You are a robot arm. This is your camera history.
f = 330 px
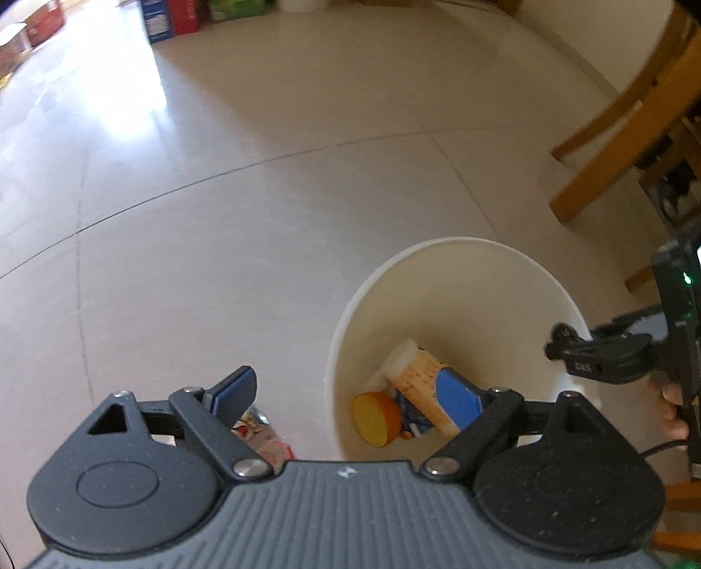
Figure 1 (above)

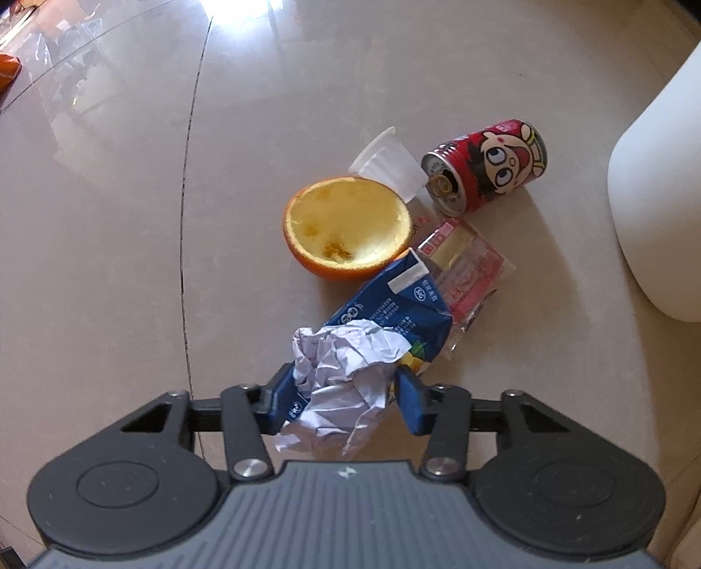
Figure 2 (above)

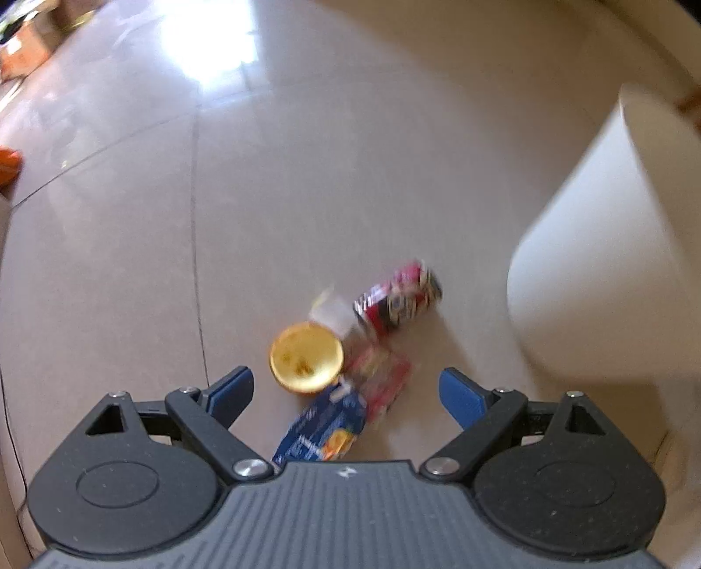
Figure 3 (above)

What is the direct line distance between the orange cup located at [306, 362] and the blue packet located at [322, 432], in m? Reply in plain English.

Straight line: 0.076 meters.

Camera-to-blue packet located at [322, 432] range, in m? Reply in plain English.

It's roughly 0.273 meters from the lens.

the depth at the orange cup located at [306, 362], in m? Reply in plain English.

The orange cup located at [306, 362] sits about 0.322 meters away.

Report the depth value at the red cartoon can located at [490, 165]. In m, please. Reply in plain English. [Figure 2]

I'd estimate 0.183 meters.

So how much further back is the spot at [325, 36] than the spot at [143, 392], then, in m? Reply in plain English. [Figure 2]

0.073 meters more distance.

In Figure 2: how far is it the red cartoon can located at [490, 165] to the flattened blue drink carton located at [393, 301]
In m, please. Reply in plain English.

My estimate is 0.112 meters.

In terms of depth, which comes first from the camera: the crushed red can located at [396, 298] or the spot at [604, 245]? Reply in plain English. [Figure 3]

Should be the spot at [604, 245].

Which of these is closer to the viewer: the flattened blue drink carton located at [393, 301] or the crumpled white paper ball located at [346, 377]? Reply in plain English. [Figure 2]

Looks like the crumpled white paper ball.

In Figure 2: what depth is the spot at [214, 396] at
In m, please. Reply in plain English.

It's roughly 0.195 meters from the lens.

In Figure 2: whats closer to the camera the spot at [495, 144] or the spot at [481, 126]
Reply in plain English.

The spot at [495, 144].

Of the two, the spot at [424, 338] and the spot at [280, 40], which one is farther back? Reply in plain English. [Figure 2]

Farther: the spot at [280, 40]

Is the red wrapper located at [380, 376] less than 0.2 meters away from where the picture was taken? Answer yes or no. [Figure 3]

No

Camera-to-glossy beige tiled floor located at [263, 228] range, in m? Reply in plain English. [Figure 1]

Roughly 0.568 meters.

